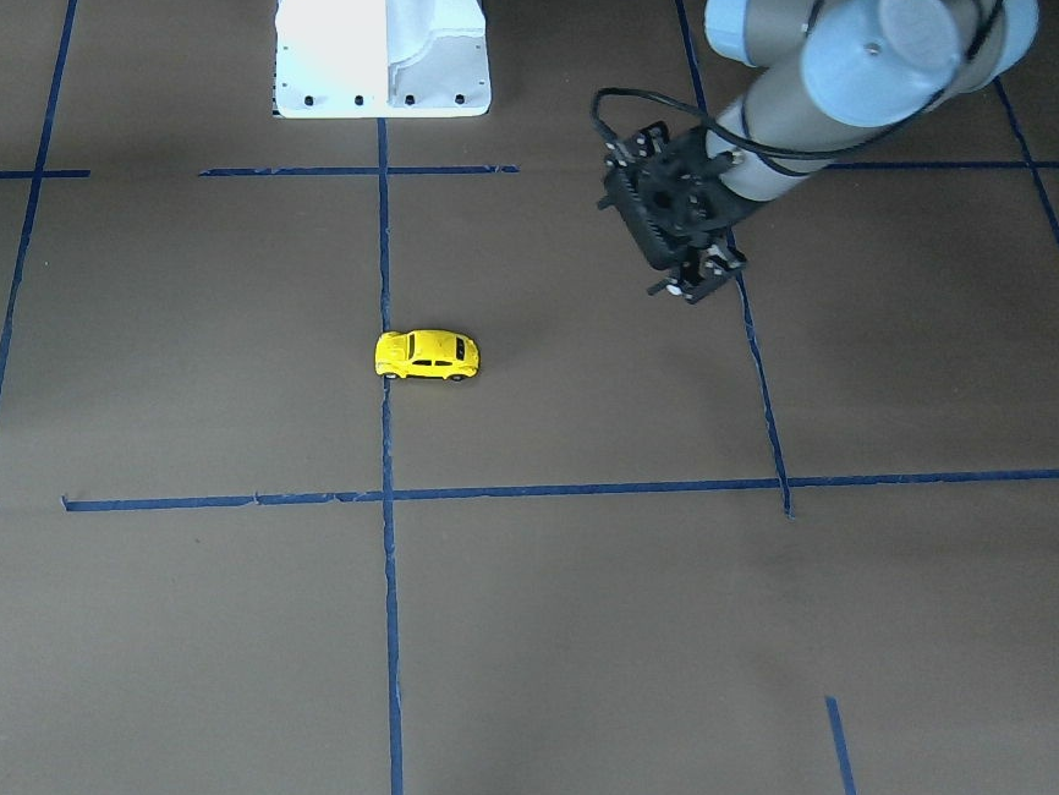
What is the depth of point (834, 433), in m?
0.88
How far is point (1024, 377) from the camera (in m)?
0.92
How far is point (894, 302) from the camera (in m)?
0.95
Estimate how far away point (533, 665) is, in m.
0.78
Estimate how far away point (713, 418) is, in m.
0.88
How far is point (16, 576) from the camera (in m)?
0.79
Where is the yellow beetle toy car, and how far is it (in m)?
(451, 355), 0.866 m
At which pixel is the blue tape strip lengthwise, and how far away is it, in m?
(395, 763), 0.735 m
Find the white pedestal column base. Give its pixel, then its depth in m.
(361, 32), 1.004 m
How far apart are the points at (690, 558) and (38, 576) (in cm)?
61.6
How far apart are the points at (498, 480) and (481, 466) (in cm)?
2.2
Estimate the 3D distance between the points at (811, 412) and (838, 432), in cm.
3.3
